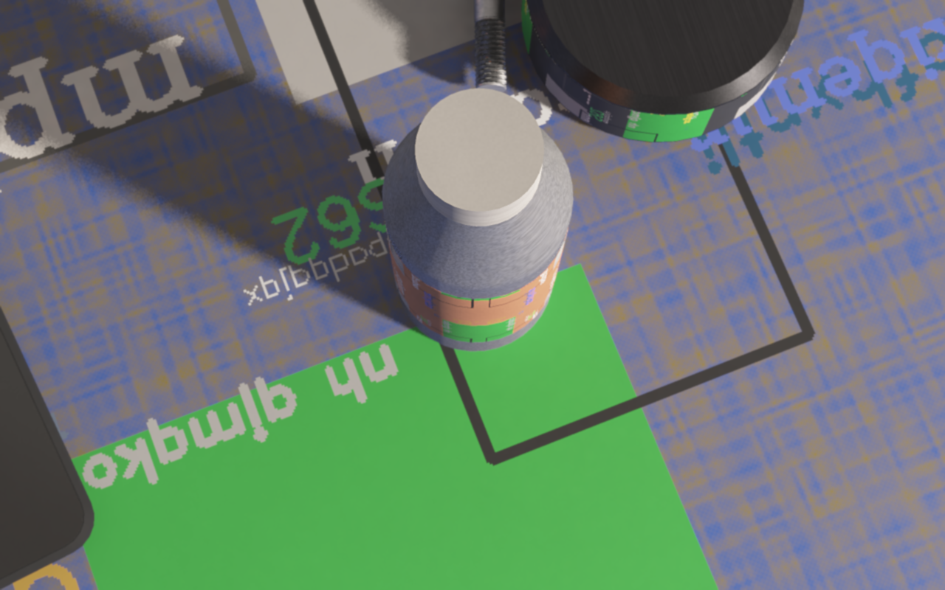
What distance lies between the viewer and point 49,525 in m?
0.460

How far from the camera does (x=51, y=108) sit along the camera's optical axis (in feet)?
1.629

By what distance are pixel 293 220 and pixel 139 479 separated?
0.092 meters

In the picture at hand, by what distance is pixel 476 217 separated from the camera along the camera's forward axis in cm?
36.7

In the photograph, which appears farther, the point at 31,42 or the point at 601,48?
the point at 31,42

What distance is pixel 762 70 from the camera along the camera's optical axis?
0.467m

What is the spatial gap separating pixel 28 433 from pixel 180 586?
64mm

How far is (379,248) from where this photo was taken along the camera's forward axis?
1.599 ft

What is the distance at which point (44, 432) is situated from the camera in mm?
466

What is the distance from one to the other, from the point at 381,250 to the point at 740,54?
124 mm

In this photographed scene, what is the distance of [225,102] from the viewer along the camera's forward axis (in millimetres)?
498

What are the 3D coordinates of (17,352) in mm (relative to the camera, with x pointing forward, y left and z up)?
(472, 137, -17)

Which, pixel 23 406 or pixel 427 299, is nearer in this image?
pixel 427 299

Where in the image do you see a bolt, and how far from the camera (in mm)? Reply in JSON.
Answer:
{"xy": [490, 44], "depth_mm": 488}

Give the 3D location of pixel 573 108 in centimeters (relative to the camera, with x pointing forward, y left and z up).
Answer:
(48.8, -3.1, 5.8)

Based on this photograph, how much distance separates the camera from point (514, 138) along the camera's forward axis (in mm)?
365

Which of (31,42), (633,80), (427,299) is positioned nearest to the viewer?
(427,299)

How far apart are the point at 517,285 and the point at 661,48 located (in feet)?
0.342
